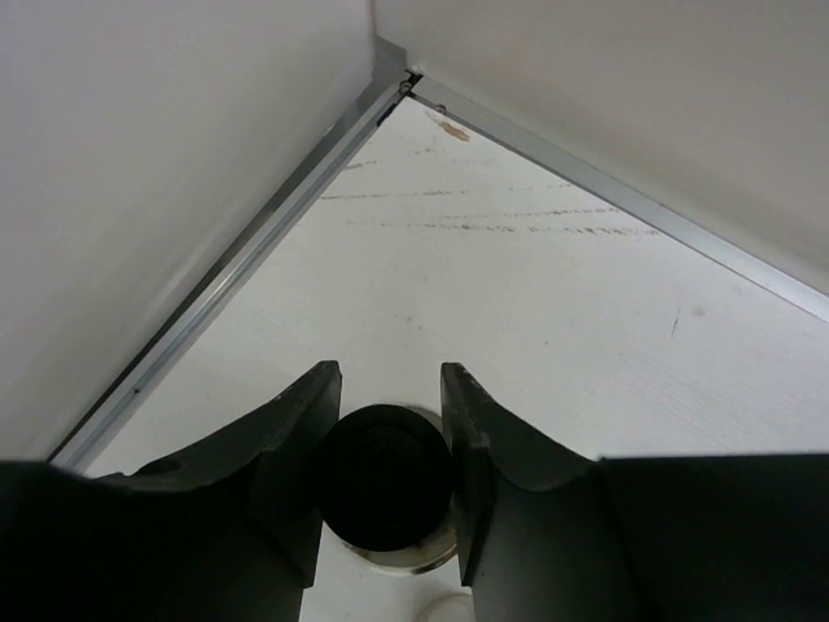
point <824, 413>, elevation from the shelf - 0.0 cm
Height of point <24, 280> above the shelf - 8.9 cm
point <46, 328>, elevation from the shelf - 4.6 cm
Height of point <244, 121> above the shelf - 4.3 cm
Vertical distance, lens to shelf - 36.6 cm
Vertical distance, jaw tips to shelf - 21.9 cm
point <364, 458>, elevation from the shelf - 25.0 cm
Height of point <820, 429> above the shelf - 0.0 cm
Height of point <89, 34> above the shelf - 17.4 cm
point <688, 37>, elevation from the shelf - 12.4 cm
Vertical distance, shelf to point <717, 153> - 5.4 cm
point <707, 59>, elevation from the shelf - 11.6 cm
